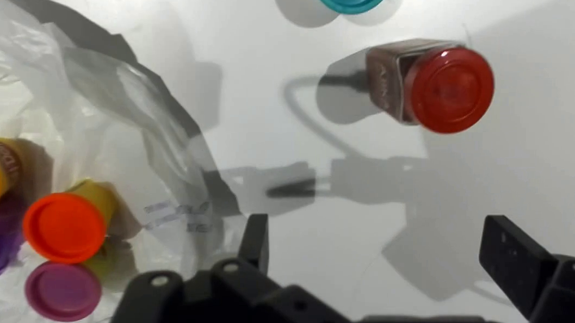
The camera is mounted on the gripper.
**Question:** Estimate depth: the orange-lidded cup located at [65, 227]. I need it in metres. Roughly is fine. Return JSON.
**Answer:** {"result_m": 0.28}

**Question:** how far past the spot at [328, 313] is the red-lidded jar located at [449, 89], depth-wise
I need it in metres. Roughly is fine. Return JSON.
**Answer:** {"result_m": 0.11}

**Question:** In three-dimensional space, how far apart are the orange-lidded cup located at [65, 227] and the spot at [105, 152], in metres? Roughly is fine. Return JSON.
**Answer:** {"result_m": 0.06}

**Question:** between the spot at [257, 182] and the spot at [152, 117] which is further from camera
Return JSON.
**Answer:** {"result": "spot at [257, 182]"}

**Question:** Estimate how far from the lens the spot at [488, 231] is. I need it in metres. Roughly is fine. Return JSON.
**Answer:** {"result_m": 0.15}

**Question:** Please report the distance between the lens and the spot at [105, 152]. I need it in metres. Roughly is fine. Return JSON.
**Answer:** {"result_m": 0.29}

